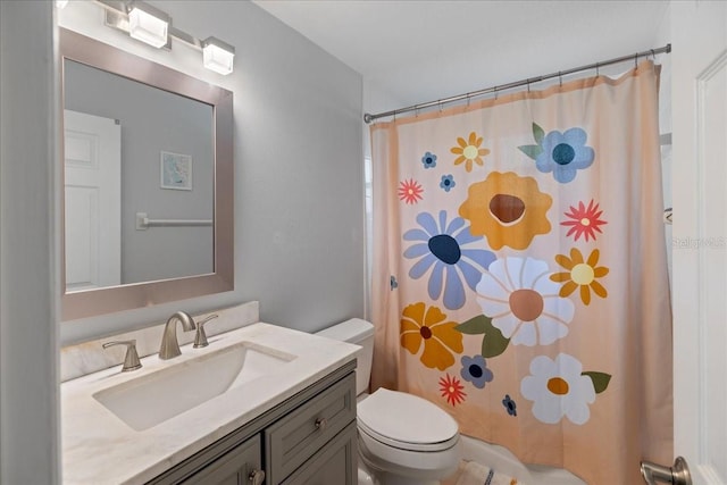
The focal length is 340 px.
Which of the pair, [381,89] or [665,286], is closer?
[665,286]

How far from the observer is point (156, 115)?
1218mm

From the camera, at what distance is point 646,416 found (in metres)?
1.51

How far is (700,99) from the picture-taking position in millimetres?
555

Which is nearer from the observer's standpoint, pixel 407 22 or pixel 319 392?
pixel 319 392

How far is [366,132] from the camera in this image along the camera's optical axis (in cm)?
229

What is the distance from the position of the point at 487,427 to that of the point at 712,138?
177 cm

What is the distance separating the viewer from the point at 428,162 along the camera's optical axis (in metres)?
2.00

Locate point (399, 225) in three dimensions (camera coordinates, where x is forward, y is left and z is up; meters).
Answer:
(2.12, -0.22, 0.11)

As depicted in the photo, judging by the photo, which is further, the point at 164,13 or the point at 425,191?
the point at 425,191

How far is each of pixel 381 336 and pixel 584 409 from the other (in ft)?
3.69

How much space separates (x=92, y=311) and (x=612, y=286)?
2006 mm

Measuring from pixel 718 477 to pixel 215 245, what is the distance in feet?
4.76

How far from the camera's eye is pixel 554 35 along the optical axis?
1.79 metres

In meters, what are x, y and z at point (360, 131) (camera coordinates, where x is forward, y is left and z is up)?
(2.24, 0.02, 0.74)

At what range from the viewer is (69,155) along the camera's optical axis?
1009 millimetres

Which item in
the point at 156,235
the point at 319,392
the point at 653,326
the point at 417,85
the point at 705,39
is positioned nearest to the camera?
the point at 705,39

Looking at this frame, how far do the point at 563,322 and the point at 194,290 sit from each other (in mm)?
1671

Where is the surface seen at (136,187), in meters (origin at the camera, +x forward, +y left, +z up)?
(1.17, 0.78, 0.19)

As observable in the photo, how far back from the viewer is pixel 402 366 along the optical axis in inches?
84.0

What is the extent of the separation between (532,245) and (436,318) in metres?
0.67

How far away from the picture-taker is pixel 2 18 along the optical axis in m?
0.23

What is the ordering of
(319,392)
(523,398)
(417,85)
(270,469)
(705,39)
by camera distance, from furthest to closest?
(417,85)
(523,398)
(319,392)
(270,469)
(705,39)
